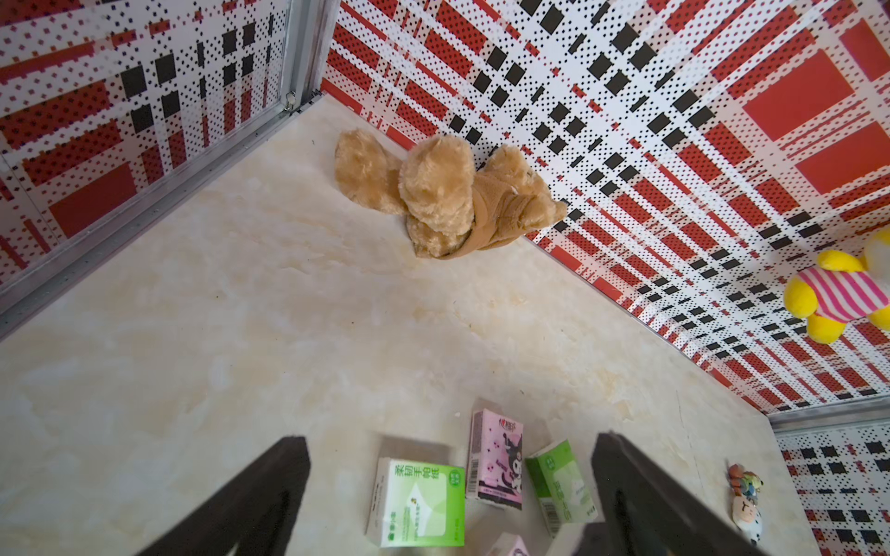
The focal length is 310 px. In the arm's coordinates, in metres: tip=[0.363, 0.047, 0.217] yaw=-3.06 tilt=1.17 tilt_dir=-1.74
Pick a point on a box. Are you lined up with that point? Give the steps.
Box: at (418, 502)
Going straight down, the gripper lands at: (311, 492)
Offset right in the picture: about 0.079 m
Offset up in the picture: about -0.005 m
Picture right, in the arm's axes = (cos(yaw), sin(yaw)) = (cos(-3.06), sin(-3.06)) = (-0.997, -0.082)
Picture up, in the arm's axes = (-sin(yaw), cos(yaw)) = (0.082, -0.997)
Move = offset right * picture right + offset up * picture up = 0.079 * (-0.997, -0.082) + (-0.005) * (0.082, -0.997) = (-0.079, -0.001) m
Target = tip + move = (0.363, 0.047) + (-0.079, -0.001) = (0.284, 0.046) m
Length of the move = sqrt((-0.079)^2 + (-0.001)^2) = 0.079 m
Lined up (within 0.02 m)? 0.079 >= 0.02, so no
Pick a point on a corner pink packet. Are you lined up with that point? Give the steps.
Corner pink packet: at (496, 433)
Going straight down, the gripper lands at: (311, 492)
Offset right in the picture: about 0.160 m
Offset up in the picture: about 0.050 m
Picture right, in the arm's axes = (cos(yaw), sin(yaw)) = (cos(-3.06), sin(-3.06)) = (-0.997, -0.082)
Picture up, in the arm's axes = (-sin(yaw), cos(yaw)) = (0.082, -0.997)
Move = offset right * picture right + offset up * picture up = 0.160 * (-0.997, -0.082) + 0.050 * (0.082, -0.997) = (-0.155, -0.063) m
Target = tip + move = (0.363, 0.047) + (-0.155, -0.063) = (0.208, -0.016) m
Length of the move = sqrt((-0.155)^2 + (-0.063)^2) = 0.167 m
Lined up (within 0.02 m)? 0.167 >= 0.02, so no
